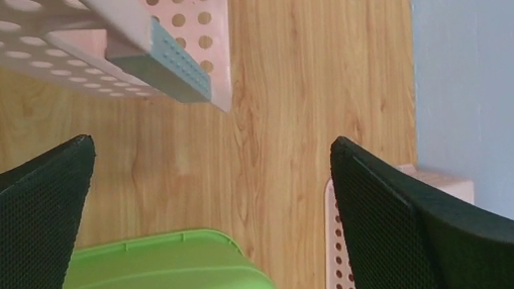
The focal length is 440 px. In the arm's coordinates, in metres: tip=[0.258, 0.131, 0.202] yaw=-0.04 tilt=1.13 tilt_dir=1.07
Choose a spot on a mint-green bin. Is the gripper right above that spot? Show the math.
Mint-green bin: pixel (174, 284)
Going straight down, the gripper lands at: (27, 137)
Gap right in the picture ≈ 0.075 m
Gap up in the picture ≈ -0.095 m
Picture right, in the arm's axes = (cos(yaw), sin(yaw)) = (cos(-0.04), sin(-0.04)) = (0.999, -0.040)
Picture up, in the arm's axes = (-sin(yaw), cos(yaw)) = (0.040, 0.999)
Move = gap right × picture right + gap up × picture up = 0.075 × (0.999, -0.040) + (-0.095) × (0.040, 0.999) = (0.071, -0.098) m
New position = tip + move = (0.258, 0.131) + (0.071, -0.098) = (0.329, 0.033) m
Length of the move = √(0.071² + (-0.098)²) = 0.121 m
Lined up (within 0.02 m)? 0.121 ≥ 0.02, so no
